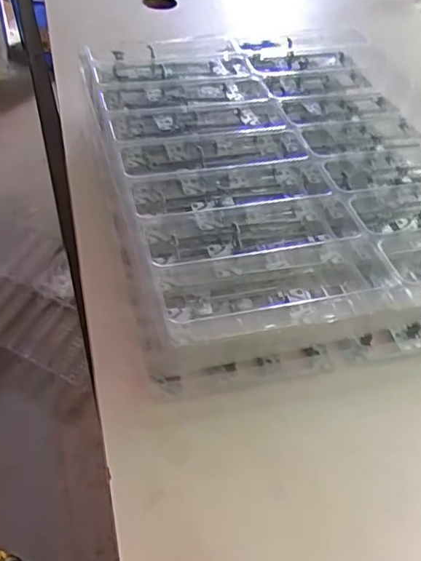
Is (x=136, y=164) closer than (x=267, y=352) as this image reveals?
No

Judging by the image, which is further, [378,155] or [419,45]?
[419,45]

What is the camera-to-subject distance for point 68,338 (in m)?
1.29

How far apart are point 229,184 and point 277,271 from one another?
11.0 centimetres

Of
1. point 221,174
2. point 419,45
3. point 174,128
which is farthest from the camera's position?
point 419,45

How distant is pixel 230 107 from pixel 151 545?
0.42m

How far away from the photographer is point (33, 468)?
115.8 cm

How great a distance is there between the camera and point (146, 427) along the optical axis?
0.40 meters

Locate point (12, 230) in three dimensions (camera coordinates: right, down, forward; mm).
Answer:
(-573, -145, 1571)

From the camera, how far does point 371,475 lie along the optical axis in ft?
1.23

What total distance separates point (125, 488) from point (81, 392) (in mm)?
897

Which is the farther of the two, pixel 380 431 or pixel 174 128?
pixel 174 128

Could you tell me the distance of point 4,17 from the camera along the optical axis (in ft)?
7.75

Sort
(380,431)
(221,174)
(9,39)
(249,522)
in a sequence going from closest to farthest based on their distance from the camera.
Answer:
(249,522) < (380,431) < (221,174) < (9,39)

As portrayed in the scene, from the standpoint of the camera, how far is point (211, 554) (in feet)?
1.13

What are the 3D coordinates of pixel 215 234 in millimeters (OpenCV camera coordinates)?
(4, -38, 448)

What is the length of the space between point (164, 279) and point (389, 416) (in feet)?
0.66

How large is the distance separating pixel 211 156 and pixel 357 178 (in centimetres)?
13.9

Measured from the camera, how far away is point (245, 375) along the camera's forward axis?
0.41 meters

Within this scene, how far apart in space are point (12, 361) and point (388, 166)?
1.02 metres

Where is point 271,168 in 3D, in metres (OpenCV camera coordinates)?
(0.054, -0.099, 0.482)

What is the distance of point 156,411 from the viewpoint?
1.350 ft

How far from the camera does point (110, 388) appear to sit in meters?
0.43
